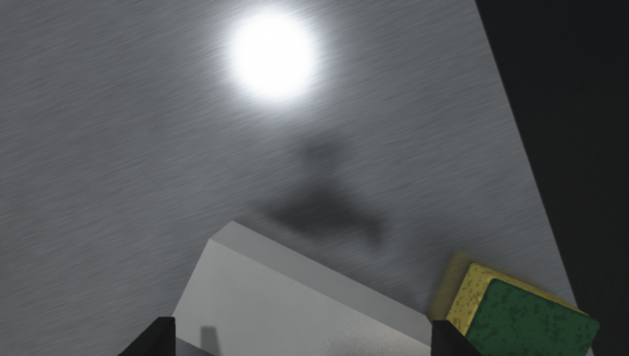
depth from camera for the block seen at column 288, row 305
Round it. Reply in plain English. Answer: The block seen at column 288, row 305 lies at roughly 7 in from the camera.
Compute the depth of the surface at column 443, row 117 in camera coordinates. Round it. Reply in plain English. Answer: The distance between the camera and the surface at column 443, row 117 comes out to 9 in.
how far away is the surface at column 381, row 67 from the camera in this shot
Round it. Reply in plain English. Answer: The distance between the camera and the surface at column 381, row 67 comes out to 9 in.
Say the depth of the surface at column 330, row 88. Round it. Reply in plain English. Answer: Relative to the camera, the surface at column 330, row 88 sits at a depth of 9 in.
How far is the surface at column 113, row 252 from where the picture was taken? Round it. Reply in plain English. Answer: In camera coordinates, the surface at column 113, row 252 has a depth of 9 in.
